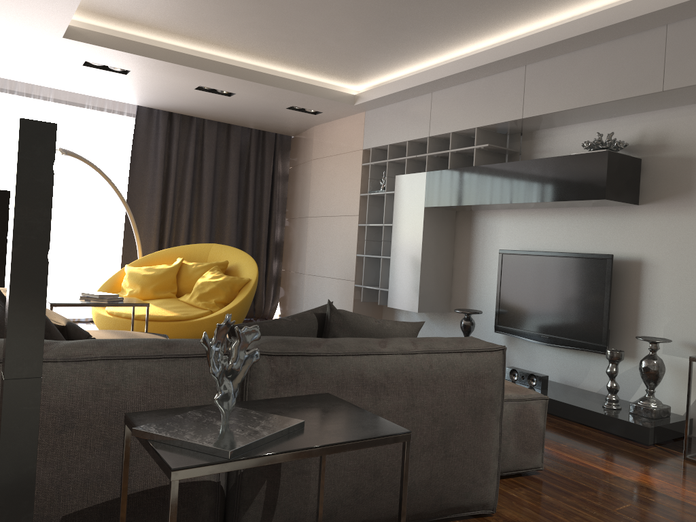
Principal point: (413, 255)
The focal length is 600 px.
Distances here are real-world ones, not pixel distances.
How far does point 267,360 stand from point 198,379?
8.6 inches

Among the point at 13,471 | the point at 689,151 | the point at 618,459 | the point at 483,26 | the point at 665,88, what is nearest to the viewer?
the point at 13,471

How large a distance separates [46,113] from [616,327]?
6258 mm

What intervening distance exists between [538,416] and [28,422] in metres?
2.12

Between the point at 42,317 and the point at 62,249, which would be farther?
the point at 62,249

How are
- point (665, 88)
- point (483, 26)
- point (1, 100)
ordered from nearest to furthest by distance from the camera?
1. point (665, 88)
2. point (483, 26)
3. point (1, 100)

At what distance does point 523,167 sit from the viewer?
14.7 feet

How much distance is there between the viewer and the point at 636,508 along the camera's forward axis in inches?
100

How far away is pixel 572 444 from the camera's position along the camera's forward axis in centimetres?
341

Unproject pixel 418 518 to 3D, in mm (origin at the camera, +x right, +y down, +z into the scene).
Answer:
(16, 986, 2235)

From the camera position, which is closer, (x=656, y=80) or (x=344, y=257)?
(x=656, y=80)

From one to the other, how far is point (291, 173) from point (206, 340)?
691 centimetres

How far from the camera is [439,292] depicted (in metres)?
5.57

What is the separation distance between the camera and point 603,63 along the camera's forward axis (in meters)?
3.95

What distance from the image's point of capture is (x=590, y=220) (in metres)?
4.42

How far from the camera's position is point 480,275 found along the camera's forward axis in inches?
210

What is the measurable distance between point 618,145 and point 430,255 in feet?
6.73

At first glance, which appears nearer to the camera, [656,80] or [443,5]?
[656,80]

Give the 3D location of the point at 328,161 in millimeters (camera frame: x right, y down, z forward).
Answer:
(-984, -1084, 6921)

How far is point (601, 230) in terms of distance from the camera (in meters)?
4.35

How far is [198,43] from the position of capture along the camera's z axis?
16.6 feet

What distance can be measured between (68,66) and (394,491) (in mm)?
5073

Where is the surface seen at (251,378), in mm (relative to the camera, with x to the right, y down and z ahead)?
(-527, 399, 1937)
